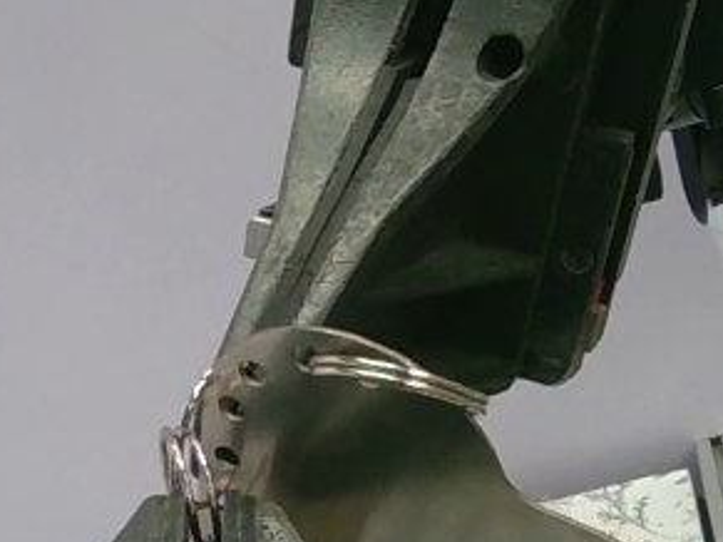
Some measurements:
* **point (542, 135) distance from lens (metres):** 0.198
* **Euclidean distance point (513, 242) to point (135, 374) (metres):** 0.675
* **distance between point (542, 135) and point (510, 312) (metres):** 0.033
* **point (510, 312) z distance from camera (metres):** 0.207
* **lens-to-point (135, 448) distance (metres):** 0.870
